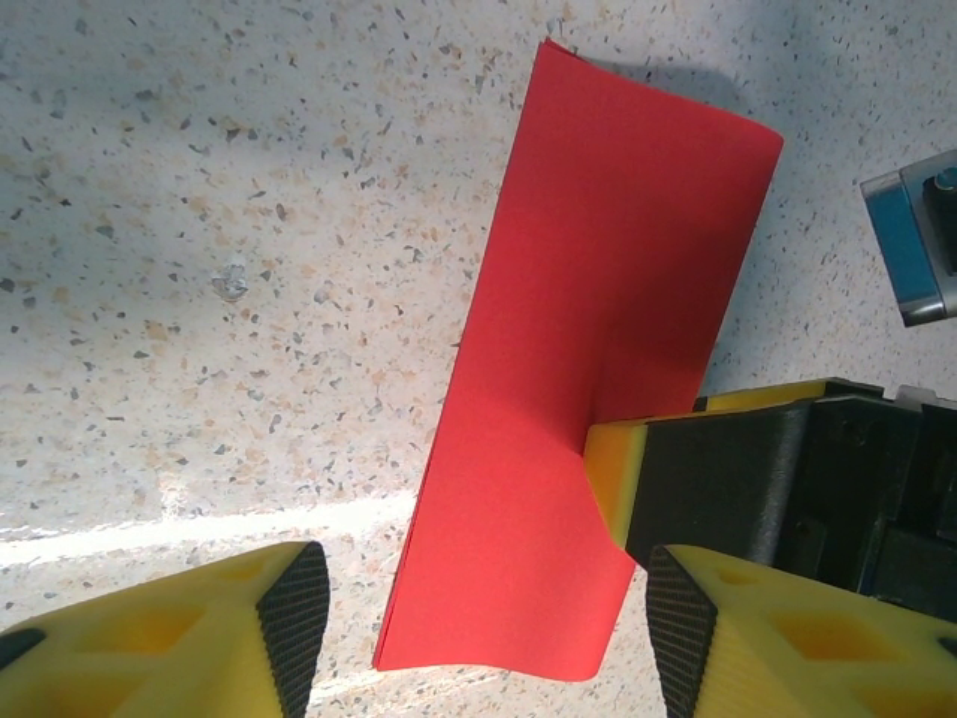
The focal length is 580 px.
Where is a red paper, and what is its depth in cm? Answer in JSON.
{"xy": [636, 186], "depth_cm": 18.1}
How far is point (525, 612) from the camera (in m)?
0.213
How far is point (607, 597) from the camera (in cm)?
22.5
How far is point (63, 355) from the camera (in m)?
0.118
